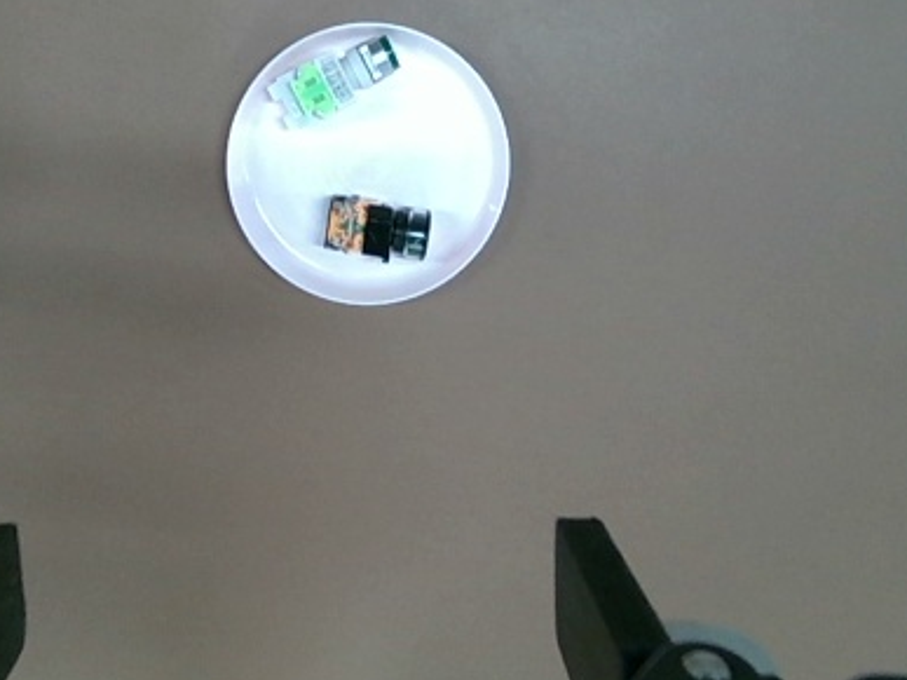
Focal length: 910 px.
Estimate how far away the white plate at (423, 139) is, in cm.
59.9
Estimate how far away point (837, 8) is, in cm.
59.3
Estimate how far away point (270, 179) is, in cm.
60.7
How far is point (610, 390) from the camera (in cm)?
63.1
